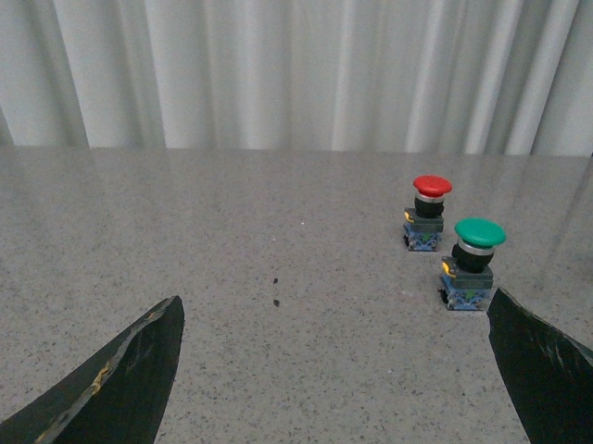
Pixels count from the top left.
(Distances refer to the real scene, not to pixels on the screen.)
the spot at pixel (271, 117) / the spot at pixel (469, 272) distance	48 cm
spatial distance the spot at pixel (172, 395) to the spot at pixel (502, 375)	22 cm
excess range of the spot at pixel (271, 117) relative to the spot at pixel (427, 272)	31 cm
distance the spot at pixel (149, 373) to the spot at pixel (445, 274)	29 cm
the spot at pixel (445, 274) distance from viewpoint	32 cm
